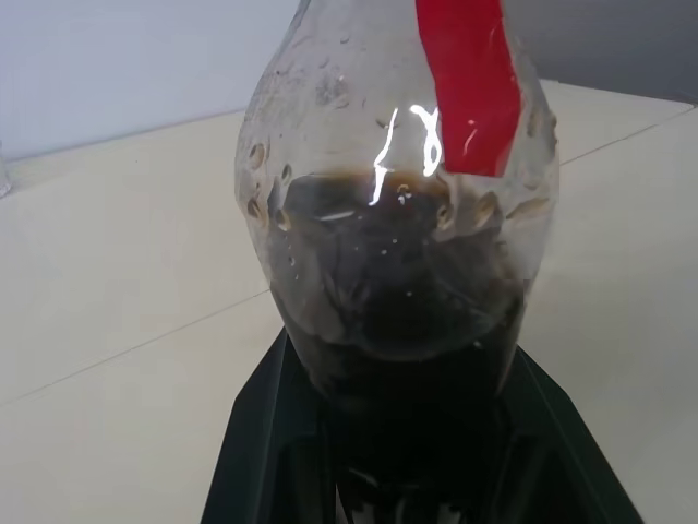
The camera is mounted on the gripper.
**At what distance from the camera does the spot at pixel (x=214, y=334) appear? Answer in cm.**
21.5 cm

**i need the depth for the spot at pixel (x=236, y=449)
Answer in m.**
0.059 m

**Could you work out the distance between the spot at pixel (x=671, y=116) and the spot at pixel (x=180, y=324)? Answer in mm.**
471 mm

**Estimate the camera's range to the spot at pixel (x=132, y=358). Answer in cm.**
20.5 cm

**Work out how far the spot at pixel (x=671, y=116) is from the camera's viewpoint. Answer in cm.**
40.7 cm

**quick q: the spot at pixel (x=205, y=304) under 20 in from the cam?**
yes

